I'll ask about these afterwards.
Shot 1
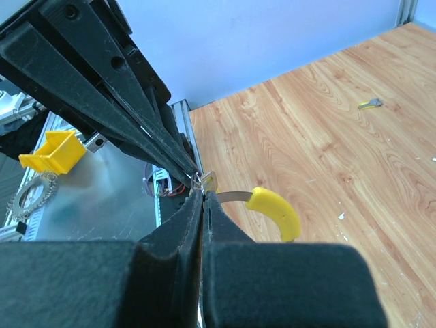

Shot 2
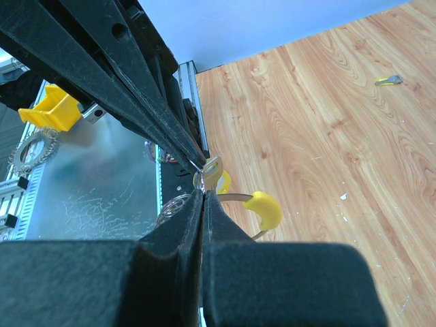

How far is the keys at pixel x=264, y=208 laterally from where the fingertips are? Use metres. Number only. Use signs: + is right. +0.039
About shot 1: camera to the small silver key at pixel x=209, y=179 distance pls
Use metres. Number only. 0.170
